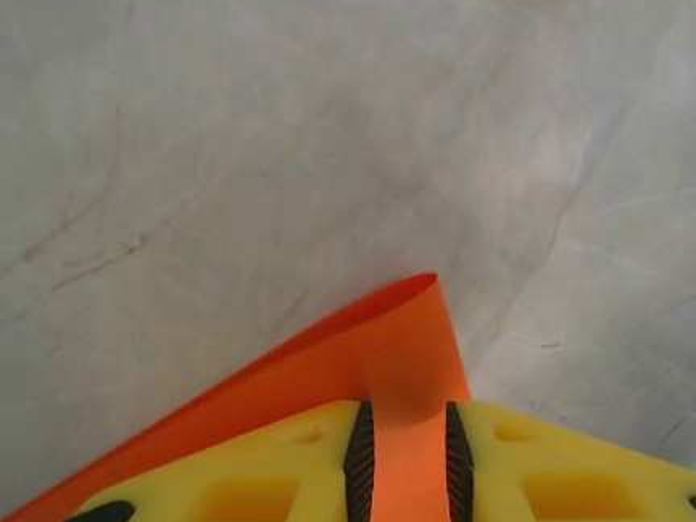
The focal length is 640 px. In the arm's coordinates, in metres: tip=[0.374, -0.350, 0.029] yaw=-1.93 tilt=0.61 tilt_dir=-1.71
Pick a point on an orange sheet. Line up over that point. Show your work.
Orange sheet: at (385, 350)
Spot straight below the gripper: (384, 408)
Gap right in the image: about 0.000 m
Gap up in the image: about 0.009 m
Image right, in the arm's axes = (cos(yaw), sin(yaw)) = (cos(-1.93), sin(-1.93)) = (-0.352, -0.936)
Image up, in the arm's axes = (-sin(yaw), cos(yaw)) = (0.936, -0.352)
Move = gap right * image right + gap up * image up = 0.000 * (-0.352, -0.936) + 0.009 * (0.936, -0.352) = (0.008, -0.003) m
Target = tip + move = (0.374, -0.350) + (0.008, -0.003) = (0.382, -0.353) m
Distance to move = sqrt(0.008^2 + (-0.003)^2) = 0.009 m
Lined up to begin with (within 0.02 m)? 0.009 < 0.02, so yes
